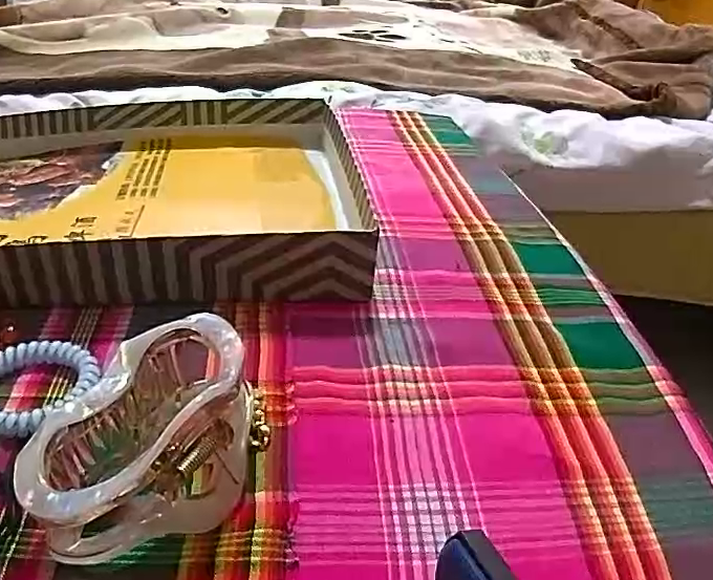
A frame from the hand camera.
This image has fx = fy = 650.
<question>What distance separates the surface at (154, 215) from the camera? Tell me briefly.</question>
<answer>Looks like 35.3 cm.</answer>
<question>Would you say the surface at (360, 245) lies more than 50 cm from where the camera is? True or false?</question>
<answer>false</answer>
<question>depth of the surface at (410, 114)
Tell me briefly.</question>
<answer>About 57.8 cm.</answer>
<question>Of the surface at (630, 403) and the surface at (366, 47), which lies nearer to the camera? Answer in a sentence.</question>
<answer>The surface at (630, 403) is the nearer one.</answer>
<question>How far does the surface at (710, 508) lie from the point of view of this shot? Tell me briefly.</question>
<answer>20.4 cm from the camera.</answer>
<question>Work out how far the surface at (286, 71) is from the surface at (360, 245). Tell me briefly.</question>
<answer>Close to 67.7 cm.</answer>
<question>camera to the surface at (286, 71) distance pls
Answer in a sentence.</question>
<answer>It's about 88.3 cm away.</answer>
